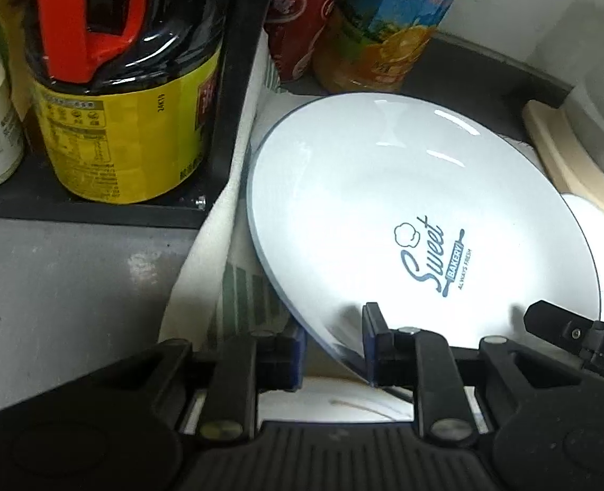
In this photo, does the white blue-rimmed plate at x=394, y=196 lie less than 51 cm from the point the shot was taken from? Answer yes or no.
Yes.
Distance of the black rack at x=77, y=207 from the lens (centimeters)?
18.6
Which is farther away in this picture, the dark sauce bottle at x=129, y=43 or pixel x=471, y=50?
pixel x=471, y=50
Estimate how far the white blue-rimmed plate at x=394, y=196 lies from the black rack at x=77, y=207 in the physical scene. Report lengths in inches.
6.8
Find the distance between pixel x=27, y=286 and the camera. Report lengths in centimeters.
17.8
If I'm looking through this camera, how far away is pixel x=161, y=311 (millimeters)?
196
